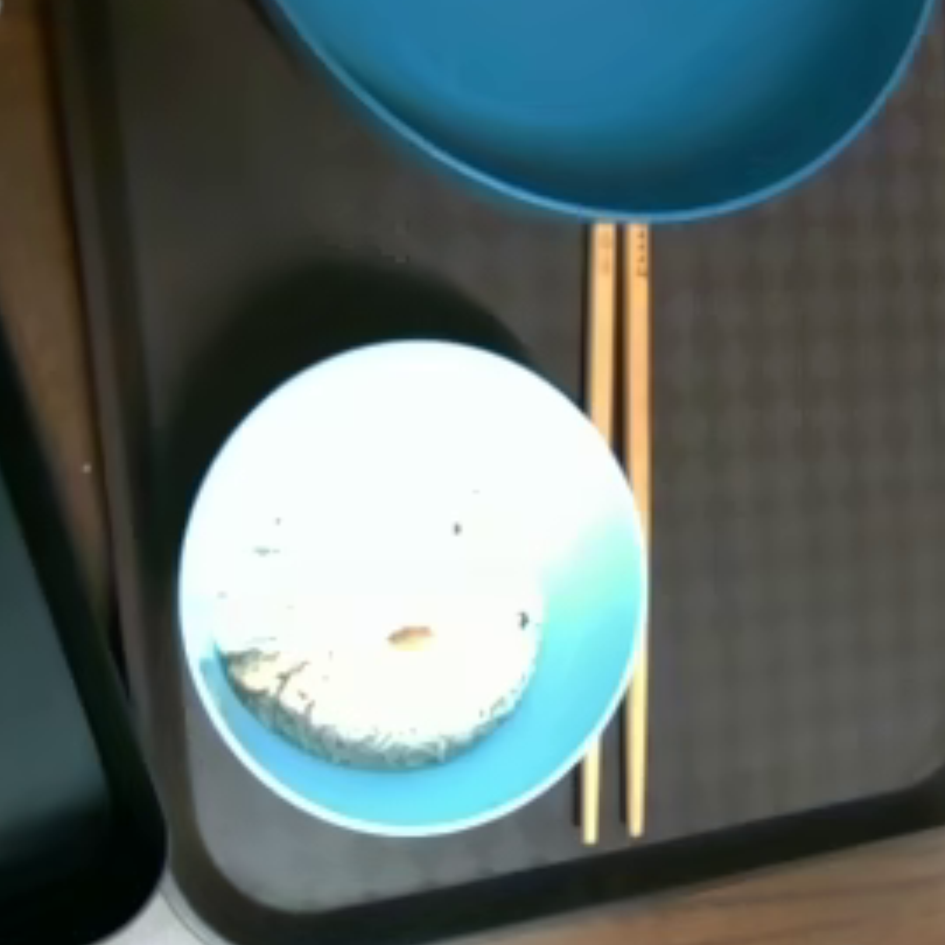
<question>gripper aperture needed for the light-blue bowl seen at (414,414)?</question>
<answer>12.0 cm</answer>
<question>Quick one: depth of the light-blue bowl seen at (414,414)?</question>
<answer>29.2 cm</answer>
